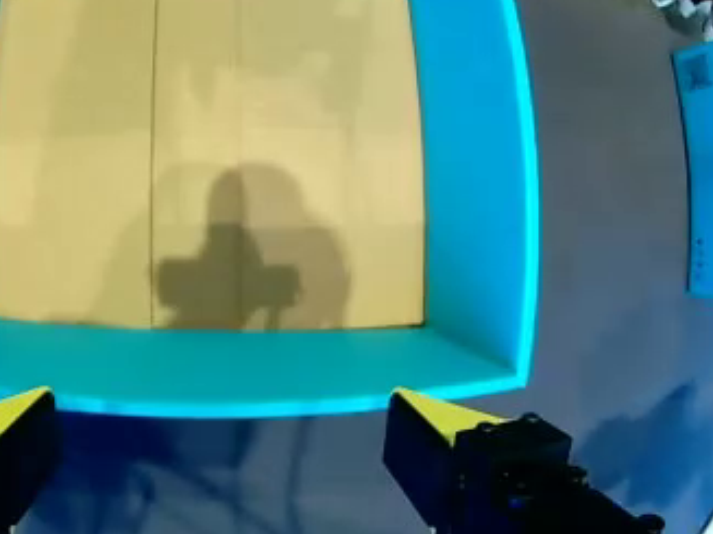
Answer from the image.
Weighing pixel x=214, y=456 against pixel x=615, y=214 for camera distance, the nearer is pixel x=214, y=456.
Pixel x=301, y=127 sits 33.3 cm from the camera.
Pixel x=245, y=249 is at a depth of 32.9 cm.
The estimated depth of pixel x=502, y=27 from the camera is 23.4 cm.
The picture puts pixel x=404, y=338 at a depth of 33.1 cm.
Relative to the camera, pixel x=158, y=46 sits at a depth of 29.5 cm.
